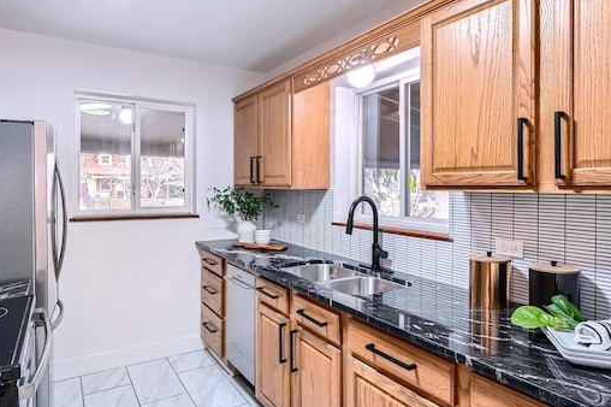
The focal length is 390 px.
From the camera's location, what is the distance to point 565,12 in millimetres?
1219

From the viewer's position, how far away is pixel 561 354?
1159mm

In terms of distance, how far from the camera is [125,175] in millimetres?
3053

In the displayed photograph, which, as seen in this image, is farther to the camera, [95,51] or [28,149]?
[95,51]

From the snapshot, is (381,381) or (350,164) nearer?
(381,381)

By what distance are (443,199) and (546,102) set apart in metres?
1.00

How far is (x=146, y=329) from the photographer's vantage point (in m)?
3.12

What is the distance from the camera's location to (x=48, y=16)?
2320mm

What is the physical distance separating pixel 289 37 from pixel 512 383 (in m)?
2.48

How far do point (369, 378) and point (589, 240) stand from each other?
3.19ft

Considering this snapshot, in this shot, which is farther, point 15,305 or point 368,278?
point 368,278

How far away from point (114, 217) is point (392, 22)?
2400mm

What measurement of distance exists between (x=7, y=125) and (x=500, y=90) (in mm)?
2206

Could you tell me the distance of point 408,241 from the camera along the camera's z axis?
7.26ft

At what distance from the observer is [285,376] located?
2090 millimetres

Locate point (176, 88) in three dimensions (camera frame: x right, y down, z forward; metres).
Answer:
(-1.09, -0.97, 3.17)

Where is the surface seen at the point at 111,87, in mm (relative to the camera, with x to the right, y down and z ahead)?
(-1515, -905, 2899)

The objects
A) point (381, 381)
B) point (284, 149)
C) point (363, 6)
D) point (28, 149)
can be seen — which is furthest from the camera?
point (284, 149)

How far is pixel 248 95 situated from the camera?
3.17m

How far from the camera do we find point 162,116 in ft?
10.5

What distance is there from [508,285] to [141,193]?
8.80 feet

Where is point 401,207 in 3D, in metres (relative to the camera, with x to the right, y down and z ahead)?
(0.60, 0.02, 2.49)

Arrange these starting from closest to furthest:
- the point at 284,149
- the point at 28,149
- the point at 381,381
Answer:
the point at 381,381 < the point at 28,149 < the point at 284,149
